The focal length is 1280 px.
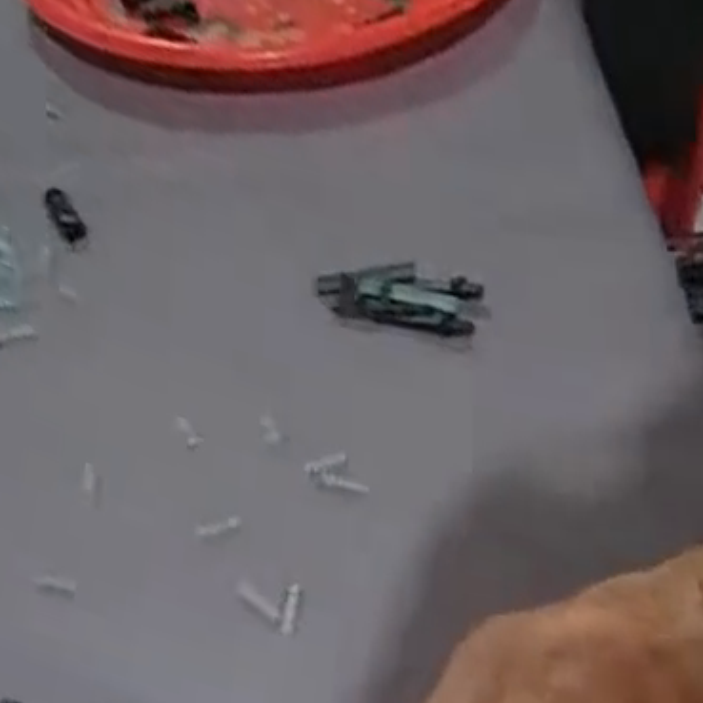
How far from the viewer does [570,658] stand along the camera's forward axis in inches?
7.86

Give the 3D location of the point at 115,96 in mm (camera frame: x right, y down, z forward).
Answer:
(-95, -103, 532)

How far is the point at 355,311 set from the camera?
439 millimetres

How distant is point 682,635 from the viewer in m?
0.21

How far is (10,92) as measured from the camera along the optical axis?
21.14 inches

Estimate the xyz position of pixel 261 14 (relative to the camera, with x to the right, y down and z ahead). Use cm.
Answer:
(-3.9, -15.1, 58.3)

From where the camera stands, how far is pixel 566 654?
20.0 cm

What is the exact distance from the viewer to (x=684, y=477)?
381mm

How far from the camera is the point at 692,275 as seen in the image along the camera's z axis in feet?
2.11

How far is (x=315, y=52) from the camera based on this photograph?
1.752 ft

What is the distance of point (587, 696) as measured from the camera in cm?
19.8
